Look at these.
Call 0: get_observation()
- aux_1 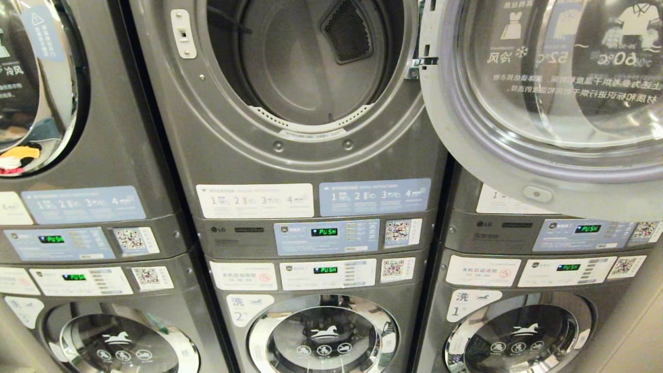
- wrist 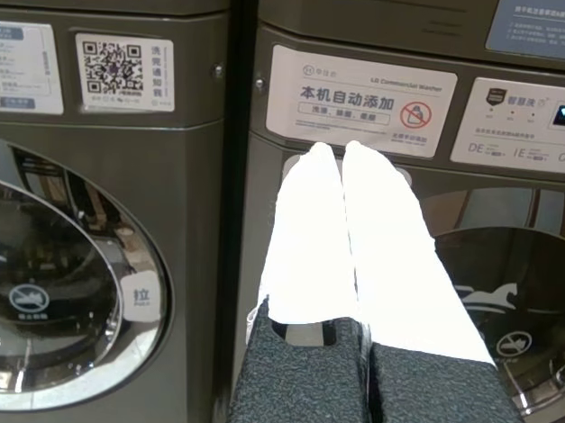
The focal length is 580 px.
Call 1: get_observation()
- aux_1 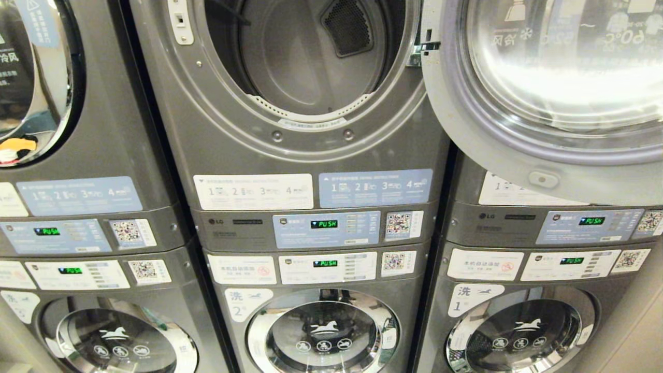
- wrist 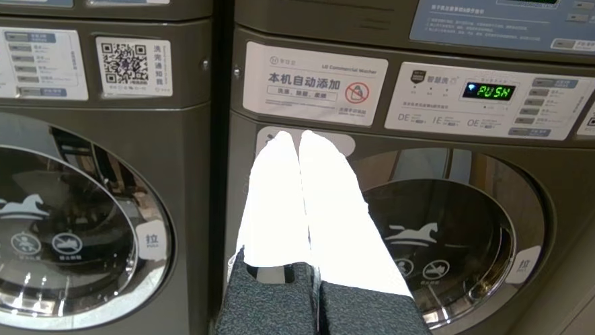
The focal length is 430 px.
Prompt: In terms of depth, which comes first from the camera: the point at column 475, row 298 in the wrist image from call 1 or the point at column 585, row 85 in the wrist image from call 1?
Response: The point at column 585, row 85 in the wrist image from call 1.

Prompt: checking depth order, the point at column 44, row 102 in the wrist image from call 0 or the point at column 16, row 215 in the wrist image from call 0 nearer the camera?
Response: The point at column 44, row 102 in the wrist image from call 0.

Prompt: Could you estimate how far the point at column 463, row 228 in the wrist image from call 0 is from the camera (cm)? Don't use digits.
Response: Seventy-three centimetres.

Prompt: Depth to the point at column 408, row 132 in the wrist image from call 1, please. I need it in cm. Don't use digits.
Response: Sixty-six centimetres.

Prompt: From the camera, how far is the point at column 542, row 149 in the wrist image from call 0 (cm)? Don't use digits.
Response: Sixty-four centimetres.

